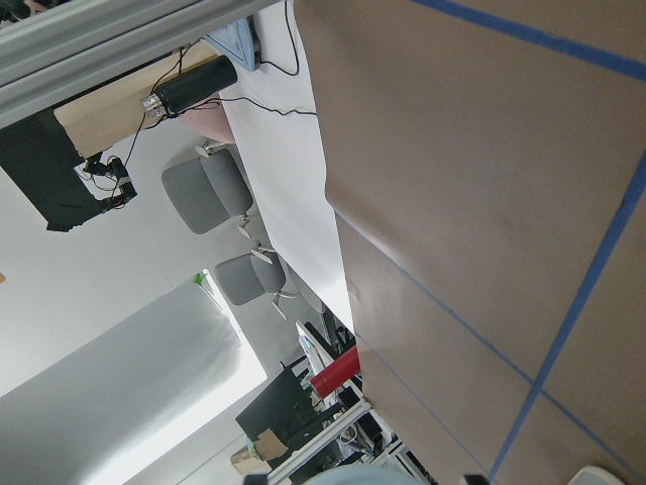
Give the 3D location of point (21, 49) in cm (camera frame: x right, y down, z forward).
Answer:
(-24.8, -15.7, 38.0)

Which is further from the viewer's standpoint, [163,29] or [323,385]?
[323,385]

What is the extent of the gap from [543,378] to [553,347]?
6.8cm

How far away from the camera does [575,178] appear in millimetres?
355

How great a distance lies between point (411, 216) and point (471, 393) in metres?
0.331

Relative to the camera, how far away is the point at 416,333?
31.29 inches

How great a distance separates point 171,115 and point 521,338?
0.922m

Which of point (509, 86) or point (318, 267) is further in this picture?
point (318, 267)

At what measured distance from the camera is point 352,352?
133.7 centimetres

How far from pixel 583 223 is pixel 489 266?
0.147 m

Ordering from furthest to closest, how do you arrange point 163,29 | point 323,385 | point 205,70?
1. point 323,385
2. point 205,70
3. point 163,29

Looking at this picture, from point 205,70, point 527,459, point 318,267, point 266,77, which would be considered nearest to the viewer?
point 527,459

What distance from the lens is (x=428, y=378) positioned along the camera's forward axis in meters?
0.866

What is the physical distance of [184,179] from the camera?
274.2cm

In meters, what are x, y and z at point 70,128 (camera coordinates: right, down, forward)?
(-0.575, -0.253, 1.054)

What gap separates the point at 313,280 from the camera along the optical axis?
158.7 centimetres

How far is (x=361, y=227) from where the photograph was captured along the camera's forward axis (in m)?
0.738

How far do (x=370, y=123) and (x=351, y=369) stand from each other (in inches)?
35.82

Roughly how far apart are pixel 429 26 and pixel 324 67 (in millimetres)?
196

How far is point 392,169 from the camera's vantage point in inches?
22.34

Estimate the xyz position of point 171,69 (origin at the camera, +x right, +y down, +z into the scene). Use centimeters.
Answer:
(-36.9, -41.3, 112.4)

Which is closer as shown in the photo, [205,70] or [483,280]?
[483,280]

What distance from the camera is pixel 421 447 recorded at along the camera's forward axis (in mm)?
1179
